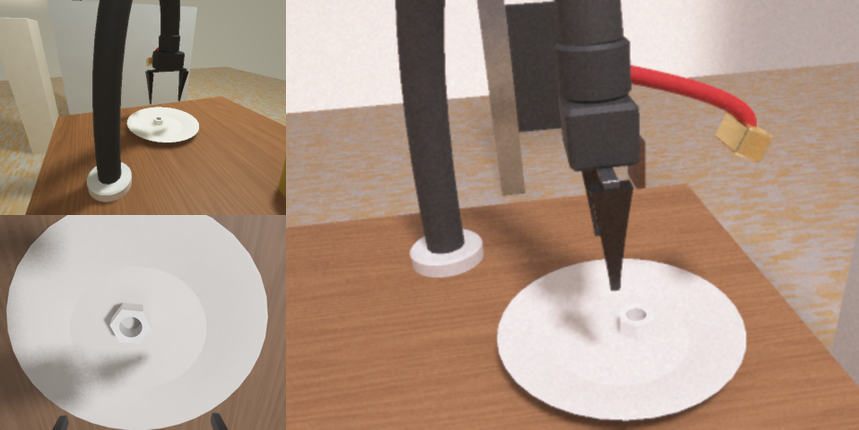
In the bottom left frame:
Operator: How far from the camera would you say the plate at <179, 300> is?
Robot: It's 19.1 cm away.
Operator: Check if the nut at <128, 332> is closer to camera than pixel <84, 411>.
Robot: yes
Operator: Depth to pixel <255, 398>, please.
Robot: Around 25.0 cm.
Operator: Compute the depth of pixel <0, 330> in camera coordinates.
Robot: The depth is 20.5 cm.
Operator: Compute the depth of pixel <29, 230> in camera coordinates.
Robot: Around 16.7 cm.
